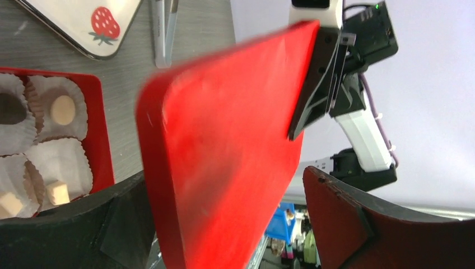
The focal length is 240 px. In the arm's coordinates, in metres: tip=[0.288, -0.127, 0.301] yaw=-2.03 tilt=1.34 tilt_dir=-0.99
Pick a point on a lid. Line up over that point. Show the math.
Lid: pixel (224, 157)
Going straight down, the gripper lands at: (233, 164)
Gap right in the image ~ -0.029 m
Gap up in the image ~ 0.005 m
Image right, in the arm's axes = (cos(yaw), sin(yaw)) = (cos(-2.03), sin(-2.03)) = (-0.443, -0.896)
Image up, in the arm's axes = (-sin(yaw), cos(yaw)) = (0.896, -0.443)
Move = gap right * image right + gap up * image up = -0.029 * (-0.443, -0.896) + 0.005 * (0.896, -0.443) = (0.017, 0.024) m
Target = tip + move = (0.288, -0.127) + (0.017, 0.024) = (0.305, -0.103) m
Distance to move = sqrt(0.017**2 + 0.024**2) = 0.029 m
Lined up to begin with (within 0.02 m)? 0.029 >= 0.02, so no
